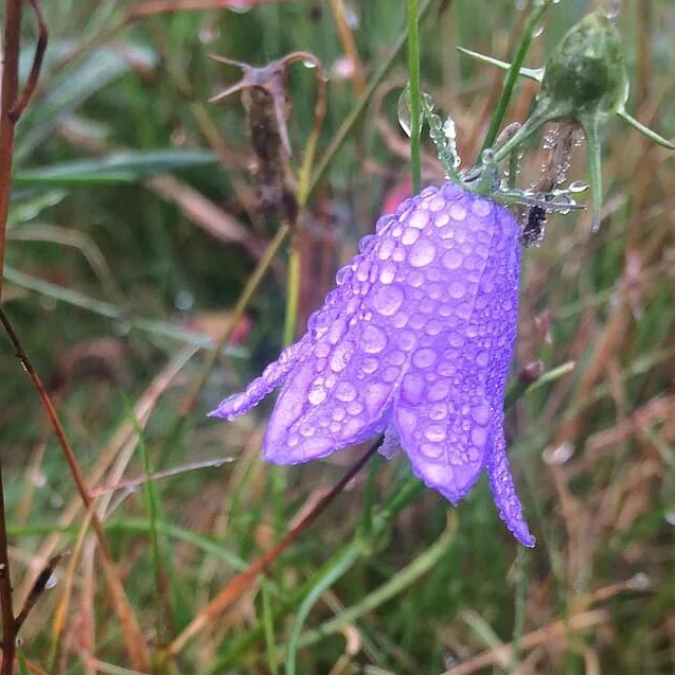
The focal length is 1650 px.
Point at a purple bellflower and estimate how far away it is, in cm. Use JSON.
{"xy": [411, 352], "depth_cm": 10.8}
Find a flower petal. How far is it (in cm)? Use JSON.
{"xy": [459, 344], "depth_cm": 10.8}
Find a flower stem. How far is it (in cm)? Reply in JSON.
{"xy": [412, 28], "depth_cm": 10.5}
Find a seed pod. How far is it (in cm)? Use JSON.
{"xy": [585, 71], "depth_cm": 10.2}
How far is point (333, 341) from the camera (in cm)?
11.0
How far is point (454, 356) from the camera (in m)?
0.108
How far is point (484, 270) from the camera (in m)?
0.108
